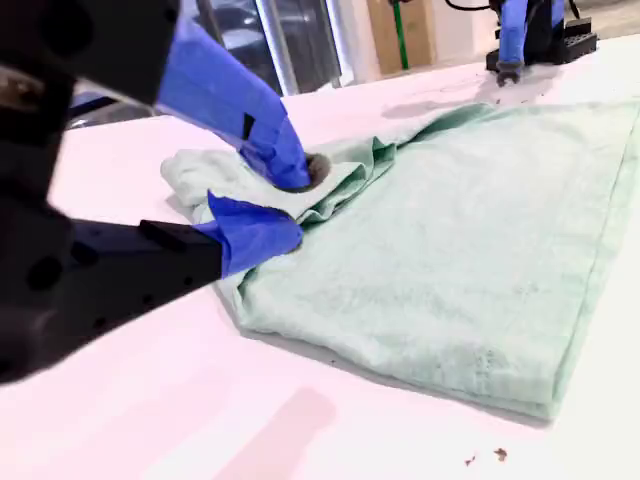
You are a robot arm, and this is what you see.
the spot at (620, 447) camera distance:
106 mm
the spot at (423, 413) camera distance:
125 mm
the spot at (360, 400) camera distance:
134 mm
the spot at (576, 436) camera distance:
110 mm
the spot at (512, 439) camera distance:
113 mm
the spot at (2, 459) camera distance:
144 mm
